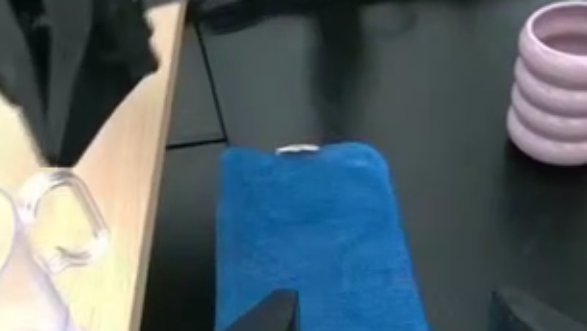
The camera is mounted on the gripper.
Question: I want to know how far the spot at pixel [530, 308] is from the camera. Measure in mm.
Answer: approximately 91 millimetres

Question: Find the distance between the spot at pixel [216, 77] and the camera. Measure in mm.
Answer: approximately 650 millimetres

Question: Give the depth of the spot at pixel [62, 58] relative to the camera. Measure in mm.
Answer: approximately 257 millimetres

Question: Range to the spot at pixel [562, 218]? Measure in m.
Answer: approximately 0.457 metres

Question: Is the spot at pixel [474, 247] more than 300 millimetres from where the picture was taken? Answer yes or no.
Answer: yes

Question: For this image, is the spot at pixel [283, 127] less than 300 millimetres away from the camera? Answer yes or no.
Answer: no

